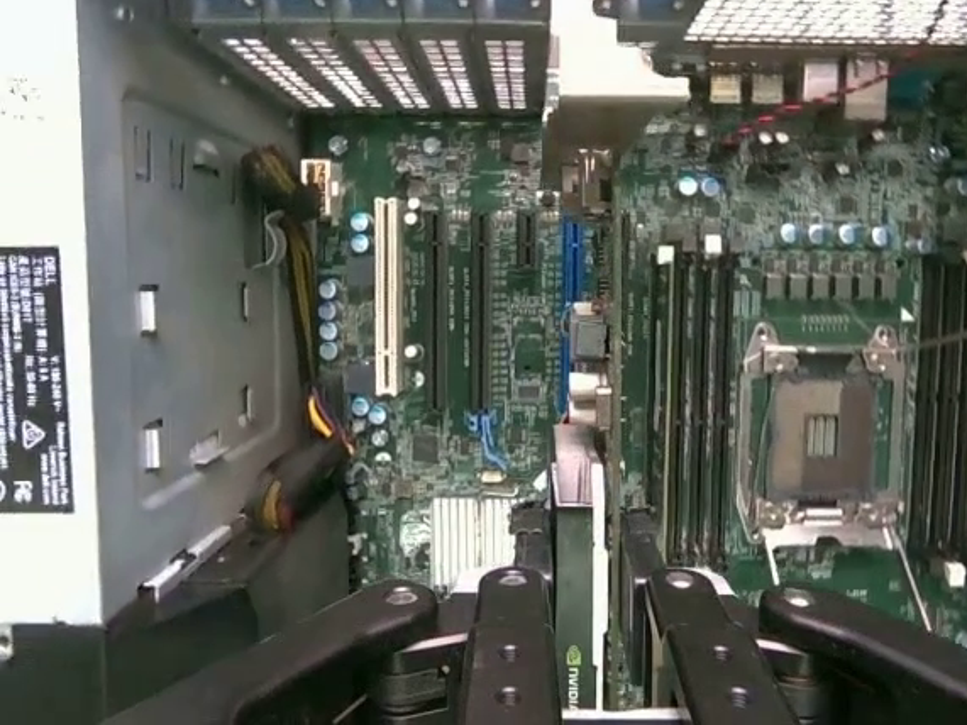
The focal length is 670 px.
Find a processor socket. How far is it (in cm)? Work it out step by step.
Location: (822, 436)
Edge pixels: (818, 539), (823, 346)
Apparent span = sqrt((823 - 818)**2 + (539 - 346)**2) = 193 px
Real span ~ 8.7 cm
Depth = focal length * real span / apparent span = 670 * 8.7 / 193 = 30.2 cm
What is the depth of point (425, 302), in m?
0.299
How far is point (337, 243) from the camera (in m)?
0.298
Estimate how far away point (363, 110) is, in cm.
28.8
